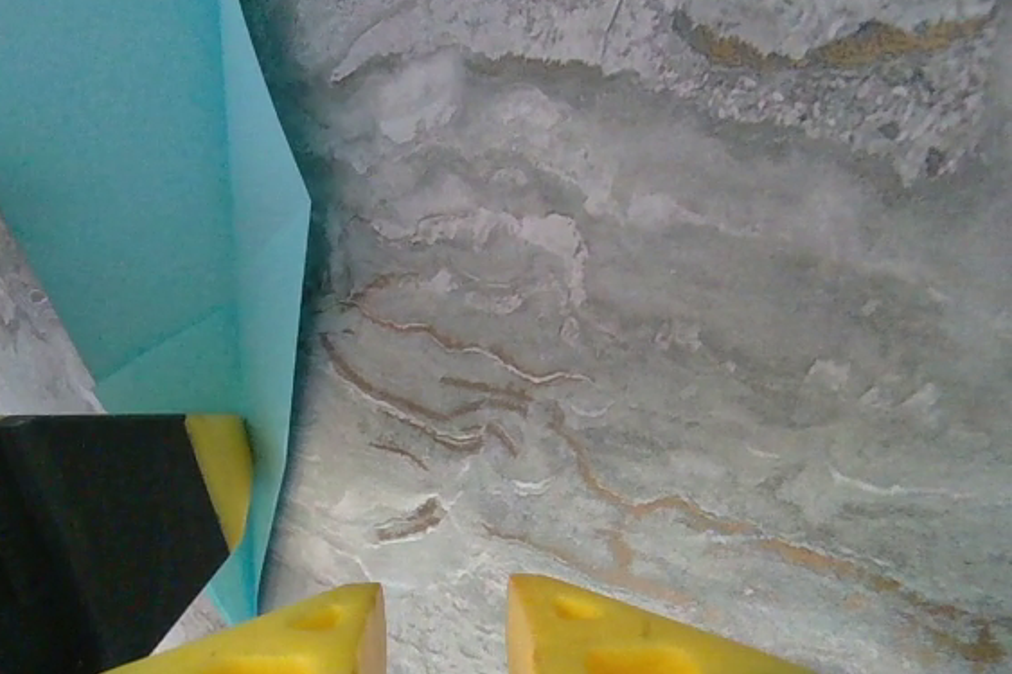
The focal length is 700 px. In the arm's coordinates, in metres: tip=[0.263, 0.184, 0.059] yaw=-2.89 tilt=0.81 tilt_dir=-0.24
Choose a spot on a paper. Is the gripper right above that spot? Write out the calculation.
Paper: pixel (79, 45)
Where the gripper would land: (614, 524)
Offset right in the image ≈ -0.127 m
Offset up in the image ≈ 0.105 m
Image right, in the arm's axes = (cos(yaw), sin(yaw)) = (cos(-2.89), sin(-2.89)) = (-0.969, -0.249)
Image up, in the arm's axes = (-sin(yaw), cos(yaw)) = (0.249, -0.969)
Move = offset right × image right + offset up × image up = -0.127 × (-0.969, -0.249) + 0.105 × (0.249, -0.969) = (0.149, -0.070) m
Goal = tip + move = (0.263, 0.184) + (0.149, -0.070) = (0.412, 0.114) m
Distance to move = √(0.149² + (-0.070)²) = 0.165 m
Lined up (within 0.02 m)? 0.165 ≥ 0.02, so no
